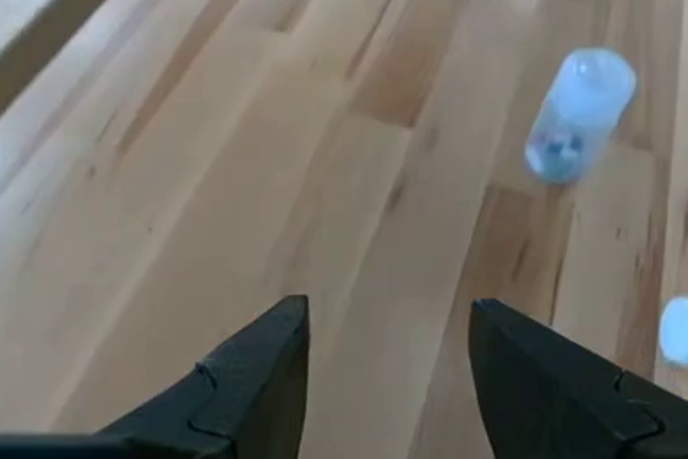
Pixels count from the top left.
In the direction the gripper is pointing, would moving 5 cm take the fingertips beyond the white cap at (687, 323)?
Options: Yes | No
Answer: No
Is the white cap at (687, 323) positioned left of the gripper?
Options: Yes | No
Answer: No
